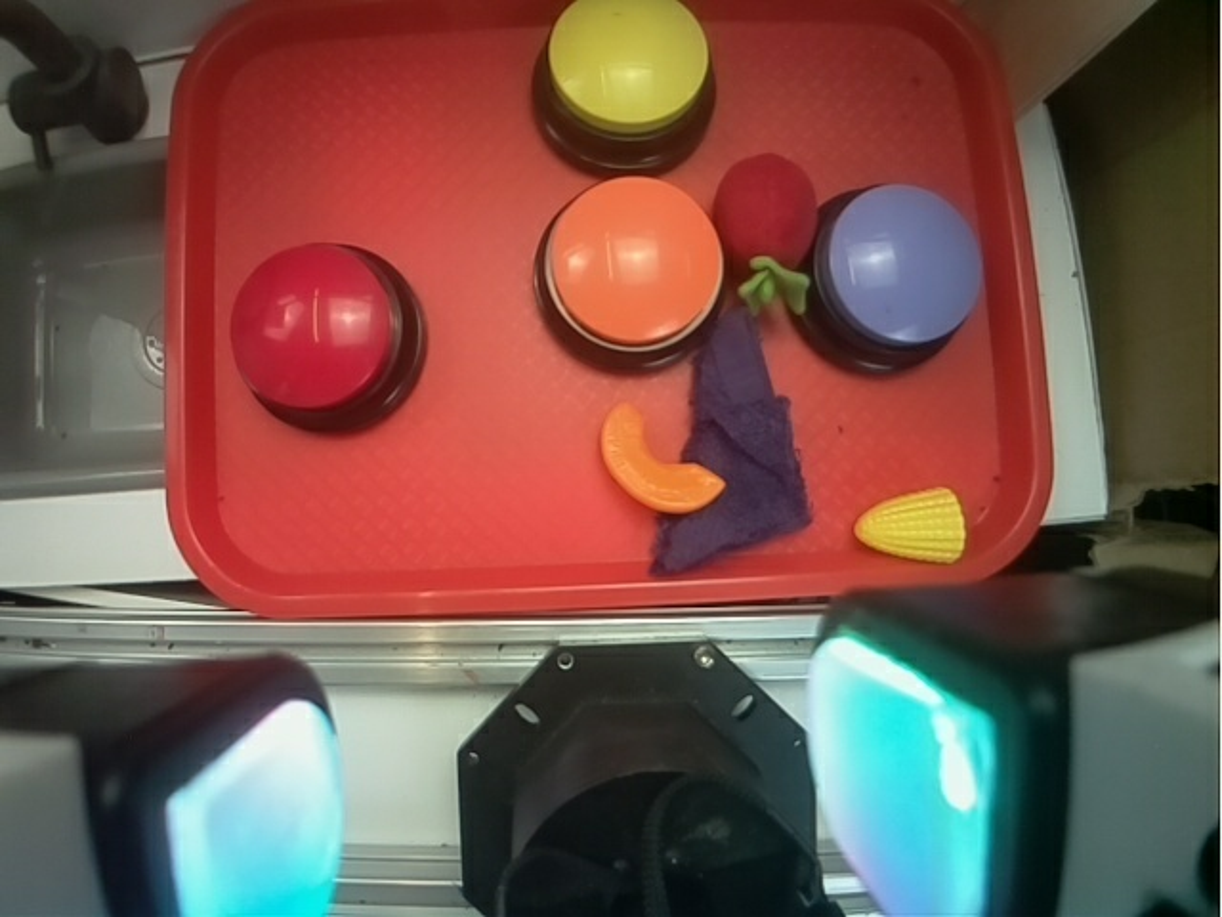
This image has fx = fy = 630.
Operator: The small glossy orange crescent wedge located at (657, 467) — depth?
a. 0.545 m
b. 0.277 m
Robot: b
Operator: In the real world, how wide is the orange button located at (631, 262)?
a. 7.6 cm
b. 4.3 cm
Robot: a
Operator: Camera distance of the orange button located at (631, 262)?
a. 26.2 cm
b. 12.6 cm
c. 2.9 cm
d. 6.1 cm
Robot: a
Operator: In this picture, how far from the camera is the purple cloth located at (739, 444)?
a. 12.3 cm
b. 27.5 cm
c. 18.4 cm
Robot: b
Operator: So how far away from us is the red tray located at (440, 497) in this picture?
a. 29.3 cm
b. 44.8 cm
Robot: a
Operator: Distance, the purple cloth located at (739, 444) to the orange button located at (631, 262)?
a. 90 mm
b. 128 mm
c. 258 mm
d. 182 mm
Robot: a
